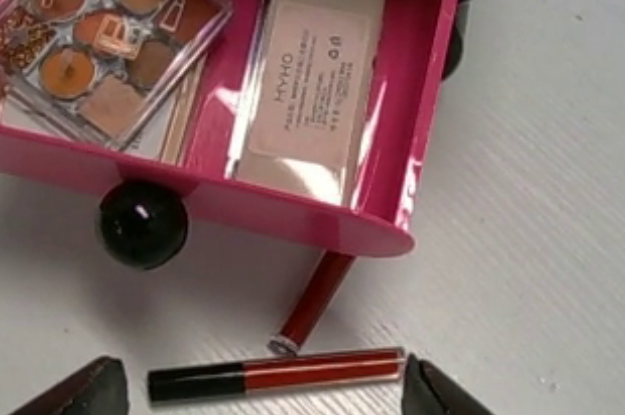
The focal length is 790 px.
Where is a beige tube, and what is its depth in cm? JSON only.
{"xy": [313, 77], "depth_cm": 28.5}
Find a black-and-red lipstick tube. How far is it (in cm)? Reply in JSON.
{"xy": [317, 373], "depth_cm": 31.8}
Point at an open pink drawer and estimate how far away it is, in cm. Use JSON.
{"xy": [178, 186], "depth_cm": 25.6}
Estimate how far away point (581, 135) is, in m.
0.369
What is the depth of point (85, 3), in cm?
28.2
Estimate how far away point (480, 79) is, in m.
0.376
